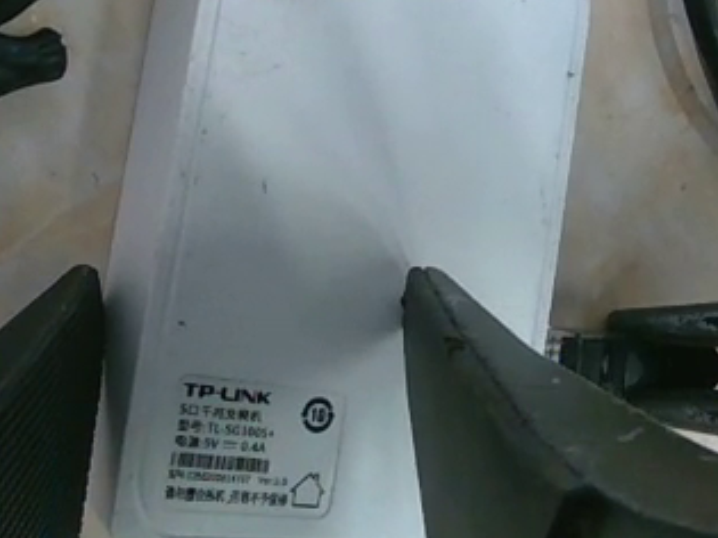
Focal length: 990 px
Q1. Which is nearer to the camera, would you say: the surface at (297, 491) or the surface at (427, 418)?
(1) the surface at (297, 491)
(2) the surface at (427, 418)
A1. 2

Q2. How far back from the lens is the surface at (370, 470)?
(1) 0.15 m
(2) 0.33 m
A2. 1

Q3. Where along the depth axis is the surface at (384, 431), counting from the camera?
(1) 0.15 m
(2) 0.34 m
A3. 1

